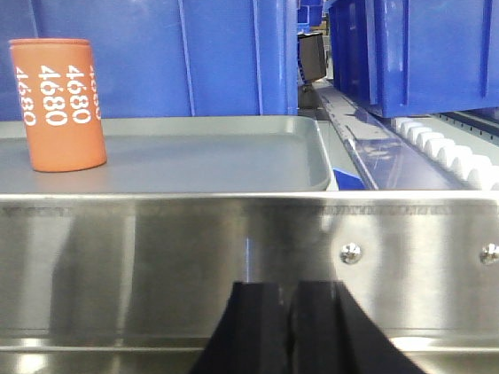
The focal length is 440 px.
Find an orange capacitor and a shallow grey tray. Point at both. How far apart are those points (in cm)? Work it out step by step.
Orange capacitor: pixel (58, 105), depth ≈ 26.5 cm
Shallow grey tray: pixel (222, 157), depth ≈ 32.8 cm
Offset across the image ≈ 9.4 cm
Depth offset = 32.8 − 26.5 = 6.3 cm
Distance = √(offset across the image² + depth offset²) = √(9.4² + 6.3²) = 11.3 cm
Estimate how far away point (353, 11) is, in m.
0.64
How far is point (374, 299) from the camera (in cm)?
17.7
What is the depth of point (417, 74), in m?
0.55
